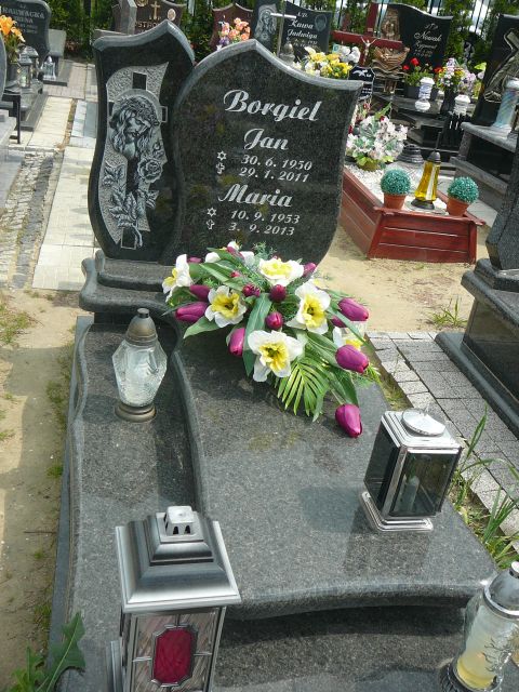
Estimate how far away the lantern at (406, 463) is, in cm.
158.3
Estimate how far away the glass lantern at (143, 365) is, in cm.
192.2
